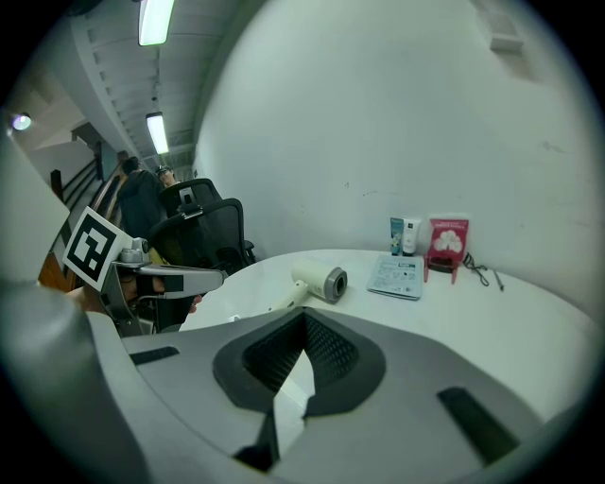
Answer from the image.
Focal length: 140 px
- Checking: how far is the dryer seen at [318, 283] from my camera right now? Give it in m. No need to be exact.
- 0.27 m.
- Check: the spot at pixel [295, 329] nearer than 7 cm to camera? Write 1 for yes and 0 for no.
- 0
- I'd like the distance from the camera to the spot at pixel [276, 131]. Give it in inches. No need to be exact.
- 22 in.
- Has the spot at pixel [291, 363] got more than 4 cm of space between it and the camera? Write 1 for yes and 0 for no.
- 1
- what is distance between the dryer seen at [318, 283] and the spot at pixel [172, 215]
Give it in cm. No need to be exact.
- 74 cm.
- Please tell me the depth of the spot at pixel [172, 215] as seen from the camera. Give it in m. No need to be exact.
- 0.54 m.
